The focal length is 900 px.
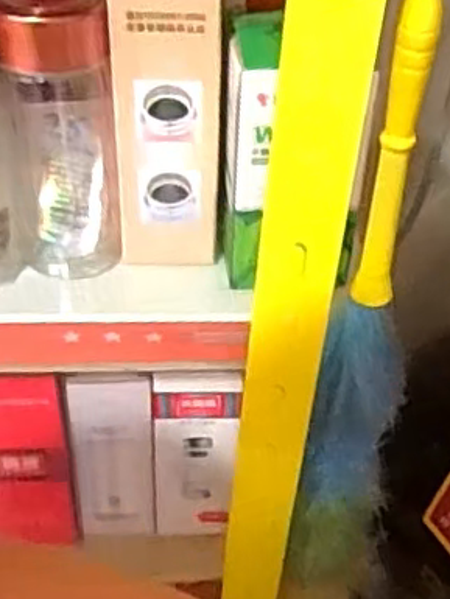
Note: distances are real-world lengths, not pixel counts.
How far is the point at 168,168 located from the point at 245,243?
2.56 inches

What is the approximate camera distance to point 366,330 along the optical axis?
0.493m

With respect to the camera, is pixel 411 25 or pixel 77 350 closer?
pixel 411 25

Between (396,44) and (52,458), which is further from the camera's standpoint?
(52,458)

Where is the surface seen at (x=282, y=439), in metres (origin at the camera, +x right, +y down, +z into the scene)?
(0.033, 0.081, 0.517)

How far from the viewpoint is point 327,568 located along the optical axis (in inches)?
23.63

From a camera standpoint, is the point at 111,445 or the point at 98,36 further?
the point at 111,445

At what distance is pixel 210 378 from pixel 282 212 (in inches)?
10.26

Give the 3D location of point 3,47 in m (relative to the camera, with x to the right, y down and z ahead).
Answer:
(-0.119, -0.135, 0.501)

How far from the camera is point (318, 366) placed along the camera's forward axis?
1.615ft

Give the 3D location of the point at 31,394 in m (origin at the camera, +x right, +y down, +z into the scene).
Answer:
(-0.141, 0.070, 0.662)

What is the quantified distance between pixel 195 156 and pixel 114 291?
10.6cm

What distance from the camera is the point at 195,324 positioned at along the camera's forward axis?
1.795ft

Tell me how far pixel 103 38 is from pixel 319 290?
0.187 metres

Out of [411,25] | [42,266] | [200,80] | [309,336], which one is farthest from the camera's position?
[42,266]

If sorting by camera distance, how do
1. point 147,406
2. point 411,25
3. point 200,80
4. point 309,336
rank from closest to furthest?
1. point 411,25
2. point 309,336
3. point 200,80
4. point 147,406

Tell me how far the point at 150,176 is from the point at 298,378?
6.36 inches

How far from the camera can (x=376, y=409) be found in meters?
0.500

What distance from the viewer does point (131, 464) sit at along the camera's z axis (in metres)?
0.729

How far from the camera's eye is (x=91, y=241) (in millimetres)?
589

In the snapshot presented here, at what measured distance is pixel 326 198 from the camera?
0.421m

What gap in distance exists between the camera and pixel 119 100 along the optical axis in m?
0.534
